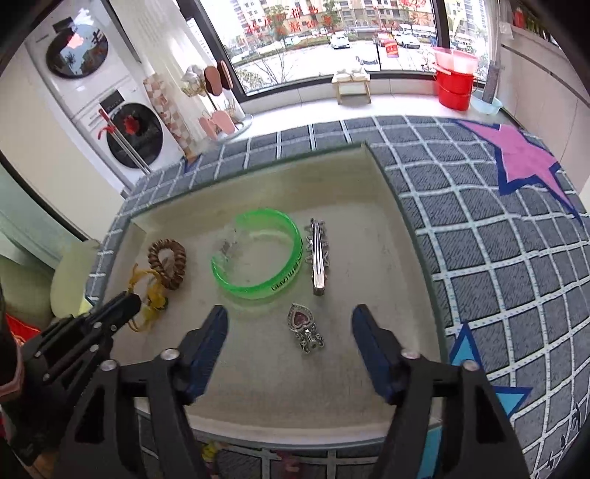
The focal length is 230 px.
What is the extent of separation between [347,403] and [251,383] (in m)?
0.064

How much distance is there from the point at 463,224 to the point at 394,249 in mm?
70

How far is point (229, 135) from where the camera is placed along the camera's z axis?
152.4cm

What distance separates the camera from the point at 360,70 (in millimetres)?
1148

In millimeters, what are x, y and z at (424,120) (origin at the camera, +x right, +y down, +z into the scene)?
(179, -173, 222)

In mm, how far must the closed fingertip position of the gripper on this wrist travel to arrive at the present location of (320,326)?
26

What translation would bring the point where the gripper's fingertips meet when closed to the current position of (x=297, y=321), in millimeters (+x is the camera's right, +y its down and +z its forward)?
(4, 10, 17)

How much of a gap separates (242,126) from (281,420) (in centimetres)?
183.3

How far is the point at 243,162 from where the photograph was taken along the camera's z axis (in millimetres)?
271

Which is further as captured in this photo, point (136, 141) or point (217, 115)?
point (217, 115)

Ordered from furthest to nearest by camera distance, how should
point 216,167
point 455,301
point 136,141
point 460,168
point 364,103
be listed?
point 364,103, point 136,141, point 216,167, point 460,168, point 455,301

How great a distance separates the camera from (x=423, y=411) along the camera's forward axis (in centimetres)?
4.5

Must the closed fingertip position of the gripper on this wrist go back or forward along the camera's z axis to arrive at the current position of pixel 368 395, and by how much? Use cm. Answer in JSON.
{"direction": "back", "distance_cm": 2.0}

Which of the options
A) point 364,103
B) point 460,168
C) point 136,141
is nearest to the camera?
point 460,168

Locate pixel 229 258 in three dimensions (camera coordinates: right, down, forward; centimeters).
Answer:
(-5.1, 0.6, 19.0)

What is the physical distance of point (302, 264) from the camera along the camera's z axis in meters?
0.167

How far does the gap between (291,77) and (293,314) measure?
1.948m

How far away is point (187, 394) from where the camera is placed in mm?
61

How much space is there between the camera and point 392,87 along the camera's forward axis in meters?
1.284

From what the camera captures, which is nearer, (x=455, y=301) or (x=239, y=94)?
(x=455, y=301)

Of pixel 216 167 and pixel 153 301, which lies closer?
pixel 153 301

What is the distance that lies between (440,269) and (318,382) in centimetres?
11.3

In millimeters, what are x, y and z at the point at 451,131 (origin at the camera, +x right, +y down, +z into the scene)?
(206, -152, 200)

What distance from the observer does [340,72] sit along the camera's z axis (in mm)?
1199

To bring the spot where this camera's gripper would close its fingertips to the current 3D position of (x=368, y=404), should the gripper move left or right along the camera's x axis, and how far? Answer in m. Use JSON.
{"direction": "right", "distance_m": 0.046}

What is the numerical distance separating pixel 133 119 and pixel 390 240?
66.34 inches

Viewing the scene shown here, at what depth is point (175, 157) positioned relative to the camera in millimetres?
1501
